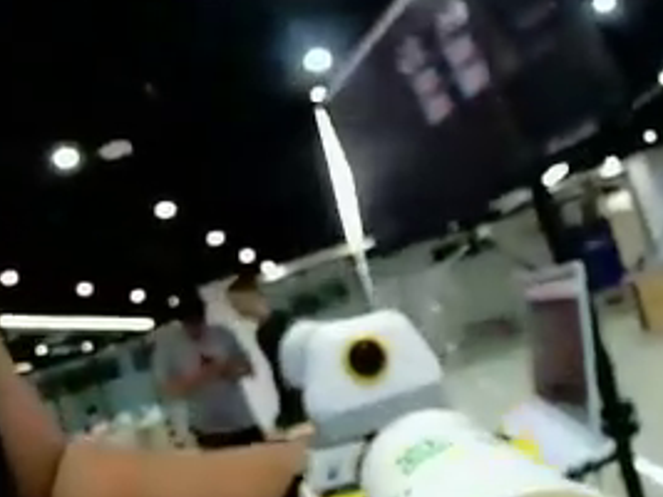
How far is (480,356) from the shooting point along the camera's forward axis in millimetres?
6158

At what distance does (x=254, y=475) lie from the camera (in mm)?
359

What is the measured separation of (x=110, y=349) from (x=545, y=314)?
20.540 ft

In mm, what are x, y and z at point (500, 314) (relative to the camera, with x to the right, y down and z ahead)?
(2018, 781, 6064)

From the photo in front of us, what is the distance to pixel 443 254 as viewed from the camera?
6.356m

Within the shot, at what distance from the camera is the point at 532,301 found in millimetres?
860

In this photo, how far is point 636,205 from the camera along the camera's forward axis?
5412 mm

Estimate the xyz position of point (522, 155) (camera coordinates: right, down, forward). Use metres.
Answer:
(0.241, -0.122, 0.636)

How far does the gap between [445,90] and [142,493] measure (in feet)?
2.091

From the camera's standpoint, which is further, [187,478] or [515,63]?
[515,63]

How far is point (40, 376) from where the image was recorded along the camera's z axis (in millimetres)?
5933

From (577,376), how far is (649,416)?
10.205 feet

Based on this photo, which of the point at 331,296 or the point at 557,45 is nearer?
the point at 557,45

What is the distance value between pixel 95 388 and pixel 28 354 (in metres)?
1.006

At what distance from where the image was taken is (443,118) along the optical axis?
2.465ft

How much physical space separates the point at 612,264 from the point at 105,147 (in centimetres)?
534.7

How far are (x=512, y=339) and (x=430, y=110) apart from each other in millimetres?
5757

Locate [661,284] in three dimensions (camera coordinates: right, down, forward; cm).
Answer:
(333.9, 32.1, 460.8)

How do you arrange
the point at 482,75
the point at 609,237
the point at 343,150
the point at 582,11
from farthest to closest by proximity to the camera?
the point at 609,237 → the point at 343,150 → the point at 482,75 → the point at 582,11

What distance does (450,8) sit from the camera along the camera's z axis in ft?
2.198

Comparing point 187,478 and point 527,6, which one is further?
point 527,6

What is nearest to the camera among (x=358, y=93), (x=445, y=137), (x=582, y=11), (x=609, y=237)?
(x=582, y=11)

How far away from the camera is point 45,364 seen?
5.978 meters
